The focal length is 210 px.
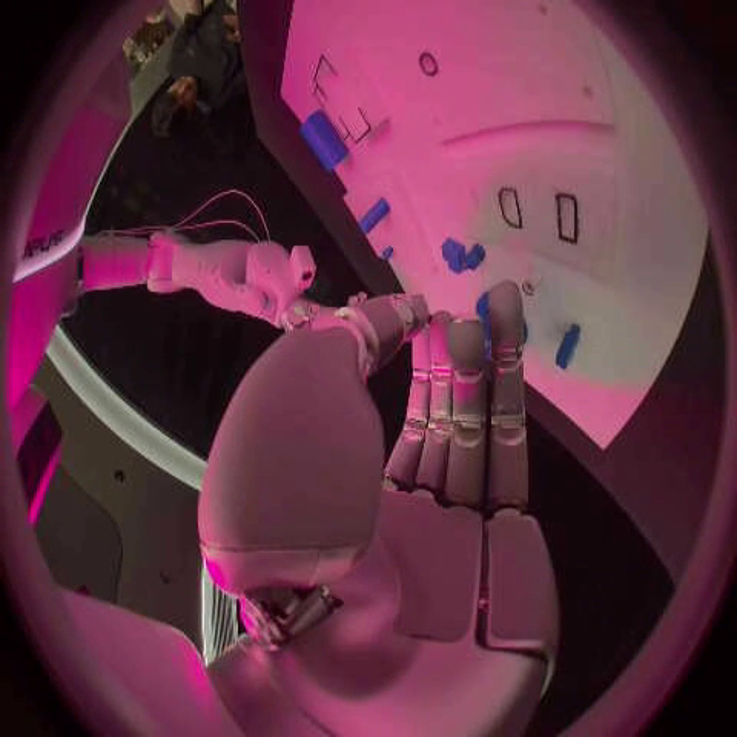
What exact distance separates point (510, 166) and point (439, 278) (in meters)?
0.175

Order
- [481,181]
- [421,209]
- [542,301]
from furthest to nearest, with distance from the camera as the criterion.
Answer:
[421,209] → [542,301] → [481,181]

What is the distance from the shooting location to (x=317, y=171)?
1.033 feet

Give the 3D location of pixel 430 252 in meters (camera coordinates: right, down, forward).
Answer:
(0.071, -0.111, 0.225)

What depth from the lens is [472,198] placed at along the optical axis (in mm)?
120

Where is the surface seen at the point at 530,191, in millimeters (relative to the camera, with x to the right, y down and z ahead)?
(88, -78, 77)

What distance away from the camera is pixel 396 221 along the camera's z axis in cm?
22.3

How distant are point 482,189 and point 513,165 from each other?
0.031 meters

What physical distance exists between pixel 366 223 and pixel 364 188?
0.220ft

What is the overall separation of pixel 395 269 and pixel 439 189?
217 millimetres

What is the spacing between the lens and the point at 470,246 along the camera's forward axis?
16.4cm

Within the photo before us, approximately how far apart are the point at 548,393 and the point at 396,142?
262 millimetres

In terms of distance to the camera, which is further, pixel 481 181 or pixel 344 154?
pixel 344 154

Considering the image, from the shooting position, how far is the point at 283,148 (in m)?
0.338

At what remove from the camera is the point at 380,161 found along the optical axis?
17.5 cm

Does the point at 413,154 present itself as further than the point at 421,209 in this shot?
No

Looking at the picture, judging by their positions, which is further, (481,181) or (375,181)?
(375,181)

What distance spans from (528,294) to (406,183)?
13.9 cm

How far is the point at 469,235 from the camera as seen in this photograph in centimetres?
15.2

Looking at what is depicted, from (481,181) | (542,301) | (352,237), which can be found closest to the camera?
(481,181)

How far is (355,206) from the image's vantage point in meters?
0.282

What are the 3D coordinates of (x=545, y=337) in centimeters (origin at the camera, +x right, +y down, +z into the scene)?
(15.6, -2.3, 14.5)

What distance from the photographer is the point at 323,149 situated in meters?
0.183
